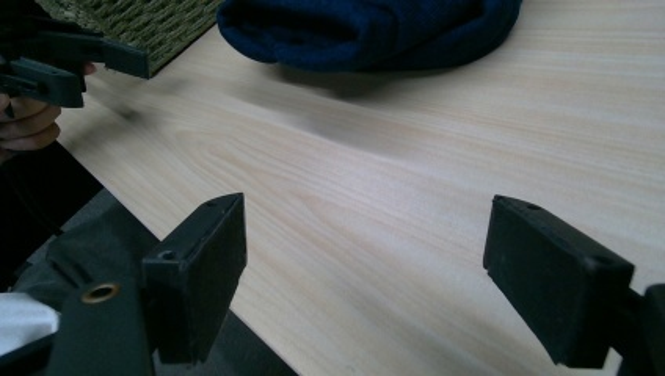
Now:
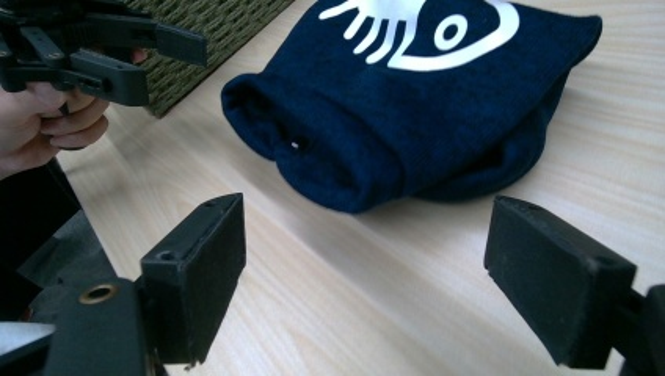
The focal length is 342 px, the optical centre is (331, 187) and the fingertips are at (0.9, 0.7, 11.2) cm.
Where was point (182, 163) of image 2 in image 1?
[178, 104]
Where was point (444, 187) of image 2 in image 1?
[434, 43]
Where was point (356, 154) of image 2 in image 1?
[353, 8]
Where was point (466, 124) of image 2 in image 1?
out of view
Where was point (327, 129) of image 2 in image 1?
[322, 2]
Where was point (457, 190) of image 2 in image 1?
[446, 44]
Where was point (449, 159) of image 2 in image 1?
[436, 9]
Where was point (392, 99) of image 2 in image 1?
out of view
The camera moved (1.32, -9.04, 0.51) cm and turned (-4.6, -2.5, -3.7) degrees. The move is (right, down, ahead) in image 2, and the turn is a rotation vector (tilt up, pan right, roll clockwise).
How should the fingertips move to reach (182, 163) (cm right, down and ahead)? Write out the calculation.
Same point in image 1: (178, 104)
Lens distortion: small
Without the rotation = (178, 104) rotated by (4.6, 2.5, 3.7) degrees = (199, 67)
Disparity in y = 67 - 163 = -96 px
Pixels from centre = 67 - 187 = -120 px
Depth = (focal length * move down - pixels from centre * move ahead) / disparity = (342 * (-9.04) - (-120) * 0.51) / (-96) = (-3091.68 - (-61.2)) / (-96) = -3030.48 / (-96) = 31.6 cm
Right of the camera = (x - centre x) * depth / focal length = (182 - 331) * 31.6 / 342 = -13.8 cm
Down from the camera = (y - centre y) * depth / focal length = (163 - 187) * 31.6 / 342 = -2.2 cm
Offset = (right, down, depth) - fingertips = (-13.8, -2.2, 31.6) - (0.9, 0.7, 11.2) = (-14.7, -2.9, 20.4) cm
If I closed now, would that point be between the fingertips? no
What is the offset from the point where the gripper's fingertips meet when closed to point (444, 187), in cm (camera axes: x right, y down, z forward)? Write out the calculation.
Same point in image 1: (434, 43)
Lens distortion: small
Without the rotation = (434, 43) rotated by (4.6, 2.5, 3.7) degrees = (465, 15)
Disparity in y = 15 - 187 = -172 px
Pixels from centre = 15 - 187 = -172 px
Depth = (focal length * move down - pixels from centre * move ahead) / disparity = (342 * (-9.04) - (-172) * 0.51) / (-172) = (-3091.68 - (-87.72)) / (-172) = -3003.96 / (-172) = 17.5 cm
Right of the camera = (x - centre x) * depth / focal length = (444 - 331) * 17.5 / 342 = 5.8 cm
Down from the camera = (y - centre y) * depth / focal length = (187 - 187) * 17.5 / 342 = 0.0 cm
Offset = (right, down, depth) - fingertips = (5.8, 0.0, 17.5) - (0.9, 0.7, 11.2) = (4.9, -0.7, 6.3) cm
If I closed now, would that point be between the fingertips? no
